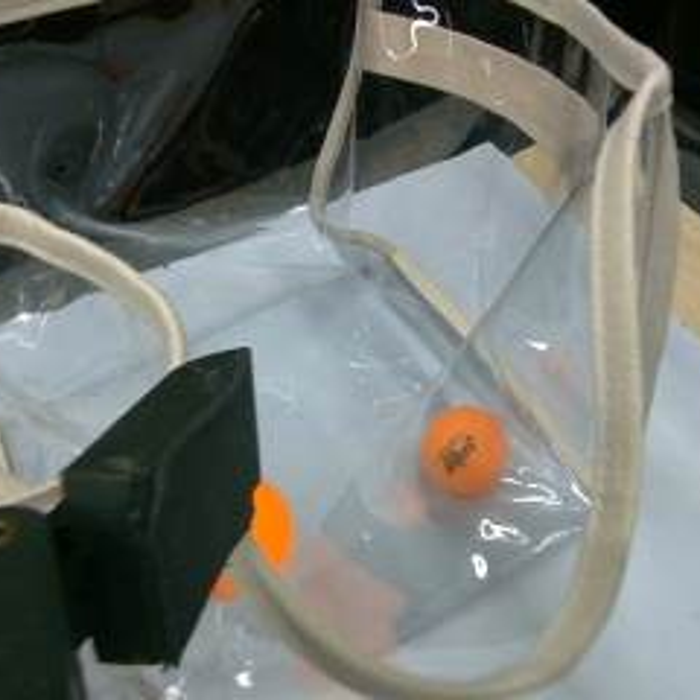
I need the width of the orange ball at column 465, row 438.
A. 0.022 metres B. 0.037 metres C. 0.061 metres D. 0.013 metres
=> B
